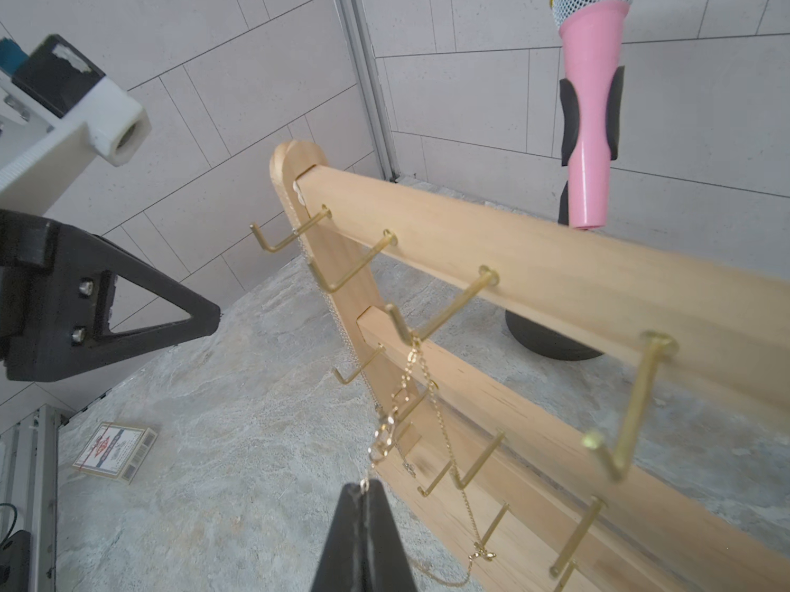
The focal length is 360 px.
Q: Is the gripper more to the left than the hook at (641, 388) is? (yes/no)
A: Yes.
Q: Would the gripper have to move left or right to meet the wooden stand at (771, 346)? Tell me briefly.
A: Aligning the TCP with the wooden stand at (771, 346) requires a shift to the right.
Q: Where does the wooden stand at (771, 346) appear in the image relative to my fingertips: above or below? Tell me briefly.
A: In the image, the wooden stand at (771, 346) is above the fingertips.
